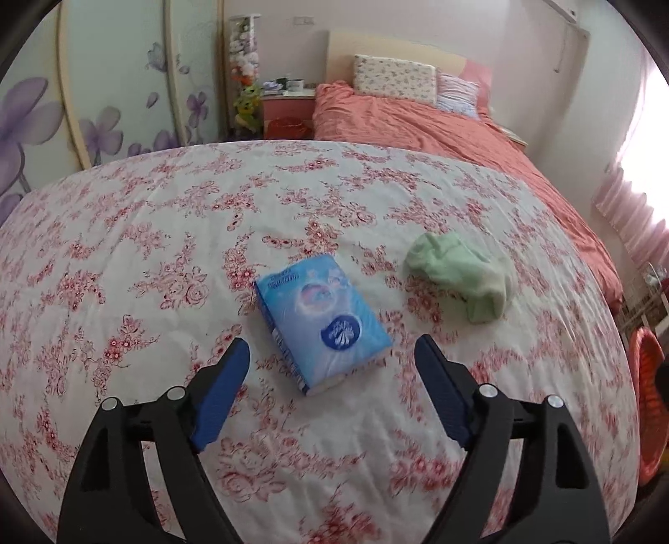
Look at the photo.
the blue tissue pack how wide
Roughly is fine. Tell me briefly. Probably around 5 cm.
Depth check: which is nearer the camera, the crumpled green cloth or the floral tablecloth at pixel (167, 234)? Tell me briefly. The crumpled green cloth, by the look of it.
